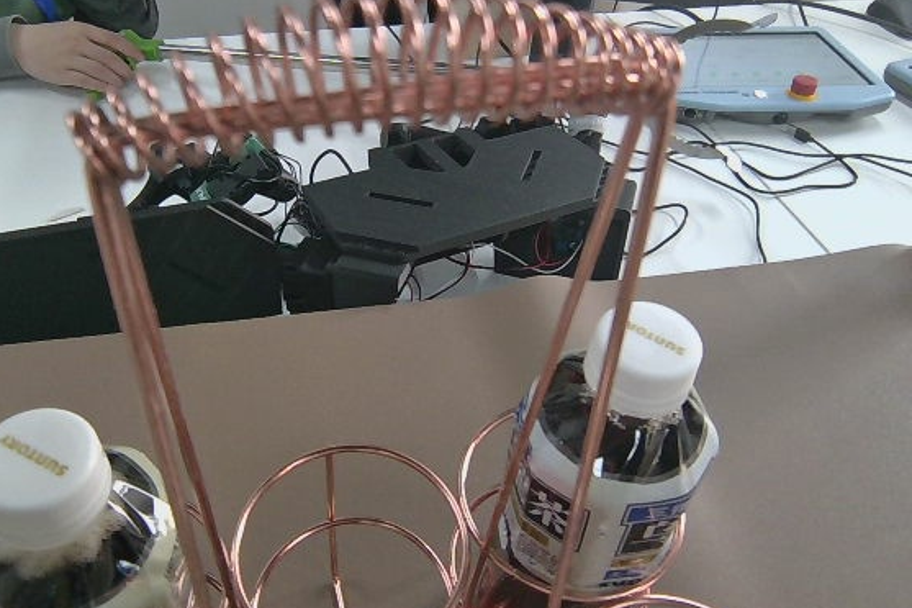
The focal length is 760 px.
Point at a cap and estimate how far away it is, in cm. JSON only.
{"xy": [40, 471], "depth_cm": 18.6}
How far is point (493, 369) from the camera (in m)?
0.492
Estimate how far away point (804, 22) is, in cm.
113.5
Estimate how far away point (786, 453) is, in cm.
45.0
